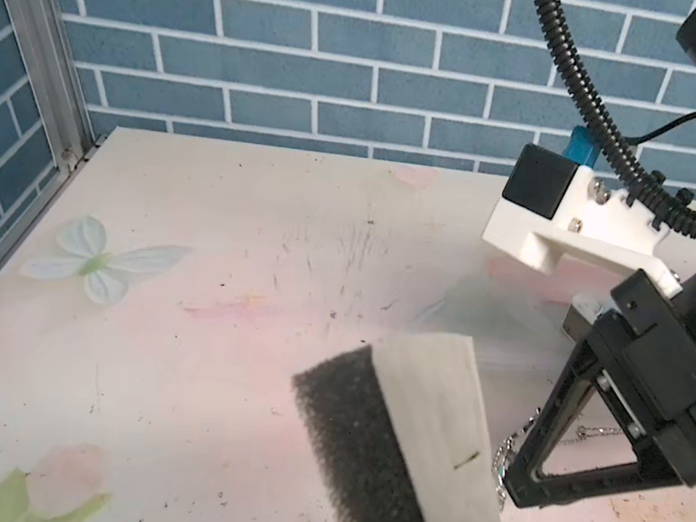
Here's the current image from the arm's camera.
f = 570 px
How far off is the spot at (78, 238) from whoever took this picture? Its depth is about 518 mm.
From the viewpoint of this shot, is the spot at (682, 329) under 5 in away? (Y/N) N
